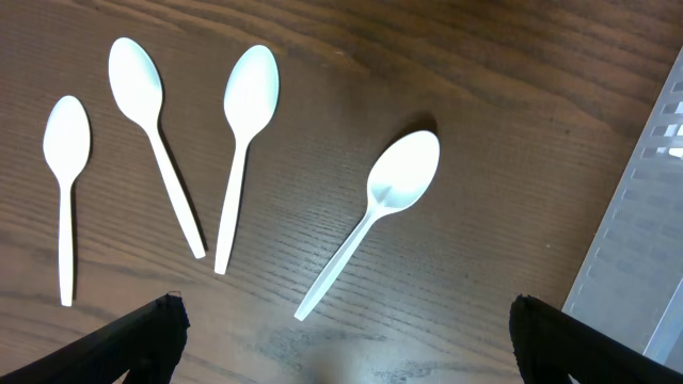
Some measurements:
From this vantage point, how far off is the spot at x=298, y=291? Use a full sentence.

From where the picture was taken, the spot at x=298, y=291 is about 26.3 centimeters away.

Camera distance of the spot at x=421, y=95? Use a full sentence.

The spot at x=421, y=95 appears at a camera distance of 23.1 centimeters.

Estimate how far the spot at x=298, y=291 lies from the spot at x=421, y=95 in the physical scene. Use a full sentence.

The distance from the spot at x=421, y=95 to the spot at x=298, y=291 is 16.7 centimeters.

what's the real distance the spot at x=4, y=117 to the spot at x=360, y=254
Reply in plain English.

Straight-line distance, the spot at x=4, y=117 to the spot at x=360, y=254: 29.3 centimeters.

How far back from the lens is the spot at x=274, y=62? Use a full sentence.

The photo places the spot at x=274, y=62 at a depth of 23.7 centimeters.

